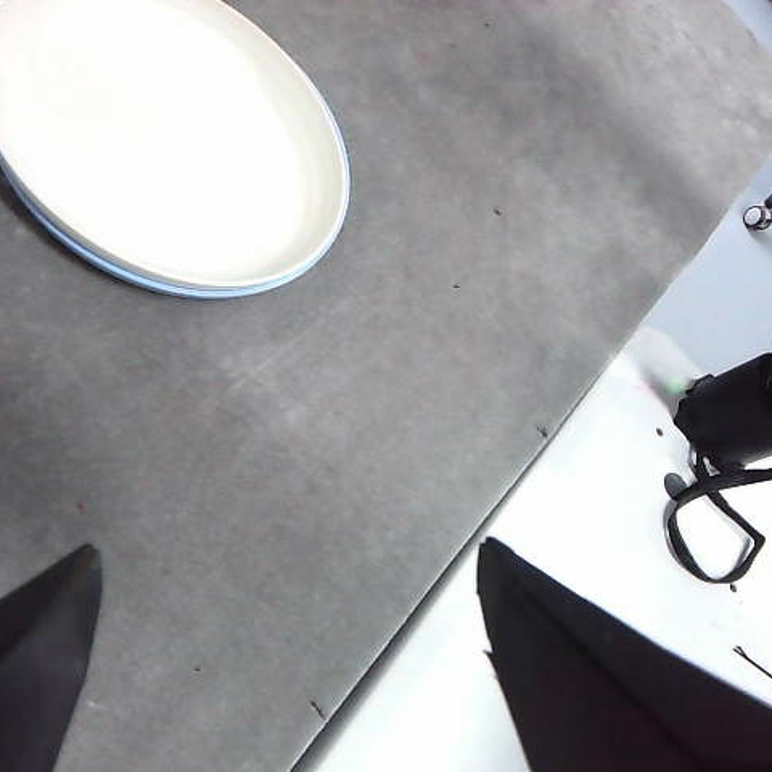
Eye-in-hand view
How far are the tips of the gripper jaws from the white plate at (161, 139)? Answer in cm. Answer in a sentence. Measured at the fingertips, my distance to the white plate is 34.6 cm.
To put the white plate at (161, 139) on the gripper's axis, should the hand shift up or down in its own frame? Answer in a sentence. To aim directly at the white plate at (161, 139), the end effector must shift, in its own frame, up.
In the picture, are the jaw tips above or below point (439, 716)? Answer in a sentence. In the picture, the jaw tips are above point (439, 716).
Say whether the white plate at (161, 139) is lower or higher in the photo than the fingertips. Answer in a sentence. The white plate at (161, 139) is higher in the photo.
